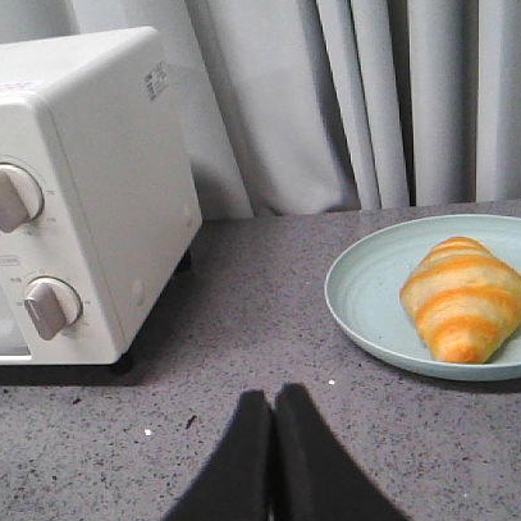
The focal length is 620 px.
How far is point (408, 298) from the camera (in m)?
0.43
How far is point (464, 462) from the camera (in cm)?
34.0
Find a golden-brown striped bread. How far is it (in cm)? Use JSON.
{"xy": [466, 300], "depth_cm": 39.6}
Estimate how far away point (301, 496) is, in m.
0.08
